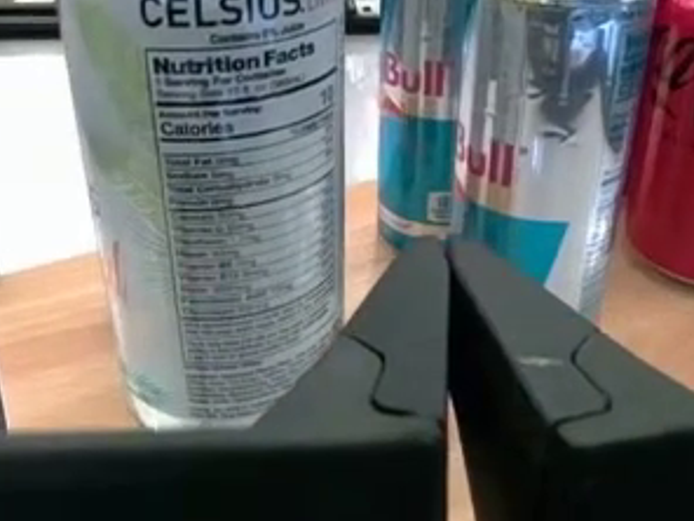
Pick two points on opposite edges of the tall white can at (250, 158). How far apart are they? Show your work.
True size ≈ 5.1 cm
Opposite edges: (85, 158), (341, 158)
Size in the image = 341 − 85 = 256 px
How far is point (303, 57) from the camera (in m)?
0.143
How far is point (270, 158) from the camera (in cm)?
14.7
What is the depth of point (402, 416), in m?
0.061
